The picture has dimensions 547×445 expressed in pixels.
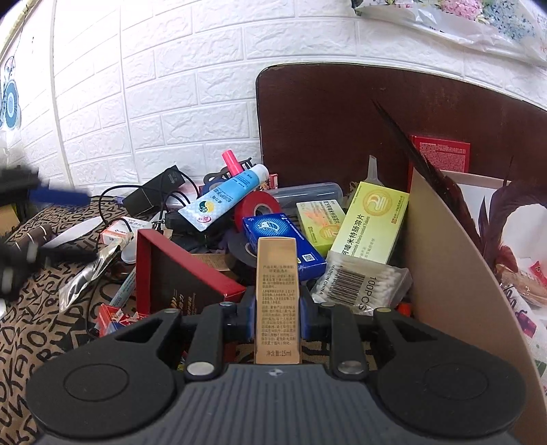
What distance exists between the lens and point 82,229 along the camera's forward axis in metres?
0.357

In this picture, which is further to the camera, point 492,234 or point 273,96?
point 273,96

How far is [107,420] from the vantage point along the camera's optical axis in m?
0.031

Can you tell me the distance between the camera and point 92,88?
364 millimetres

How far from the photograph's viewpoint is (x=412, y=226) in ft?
0.672

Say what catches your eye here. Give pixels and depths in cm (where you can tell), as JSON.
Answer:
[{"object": "letter-patterned cloth", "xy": [30, 328]}, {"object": "glossy blue tube", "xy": [223, 202], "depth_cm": 26.5}, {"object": "slim tan carton", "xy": [277, 301], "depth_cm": 10.9}, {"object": "plain cardboard wall", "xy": [455, 274], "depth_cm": 11.8}]

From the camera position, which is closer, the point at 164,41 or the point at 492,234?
the point at 492,234

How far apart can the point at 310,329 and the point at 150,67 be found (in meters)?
0.467

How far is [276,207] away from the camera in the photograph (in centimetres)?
30.7

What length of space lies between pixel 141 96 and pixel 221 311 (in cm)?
45.0

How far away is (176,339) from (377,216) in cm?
20.0

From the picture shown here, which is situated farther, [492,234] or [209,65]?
[209,65]

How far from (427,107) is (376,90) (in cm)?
7.5

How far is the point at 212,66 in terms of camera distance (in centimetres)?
32.2

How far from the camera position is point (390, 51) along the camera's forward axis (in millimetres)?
259

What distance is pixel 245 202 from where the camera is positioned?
280 mm

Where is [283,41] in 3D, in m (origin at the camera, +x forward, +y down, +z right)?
(0.286, -0.272, 0.010)

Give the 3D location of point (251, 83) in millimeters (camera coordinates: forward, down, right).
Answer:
(328, -222, -37)
